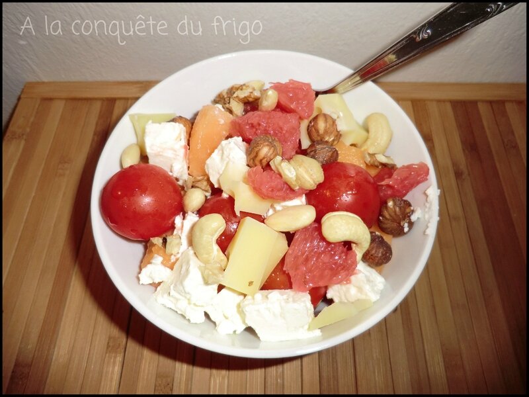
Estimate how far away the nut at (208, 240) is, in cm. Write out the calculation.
Edge pixels: (207, 214), (209, 264)
Real span ~ 2.2 cm
Span in pixels = sqrt((209 - 207)**2 + (264 - 214)**2) = 50 px
Focal length ~ 370 px
Depth = focal length * real span / span in pixels = 370 * 2.2 / 50 = 16.3 cm
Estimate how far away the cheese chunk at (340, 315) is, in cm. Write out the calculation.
Edge pixels: (308, 327), (371, 301)
Real span ~ 2.9 cm
Span in pixels = sqrt((371 - 308)**2 + (327 - 301)**2) = 68 px
Depth = focal length * real span / span in pixels = 370 * 2.9 / 68 = 15.8 cm
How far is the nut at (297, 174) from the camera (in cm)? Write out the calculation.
Edge pixels: (271, 168), (322, 168)
Real span ~ 2.0 cm
Span in pixels = 322 - 271 = 51 px
Depth = focal length * real span / span in pixels = 370 * 2.0 / 51 = 14.5 cm
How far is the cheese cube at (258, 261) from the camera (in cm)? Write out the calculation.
Edge pixels: (267, 226), (237, 292)
Real span ~ 3.2 cm
Span in pixels = sqrt((267 - 237)**2 + (292 - 226)**2) = 72 px
Depth = focal length * real span / span in pixels = 370 * 3.2 / 72 = 16.4 cm
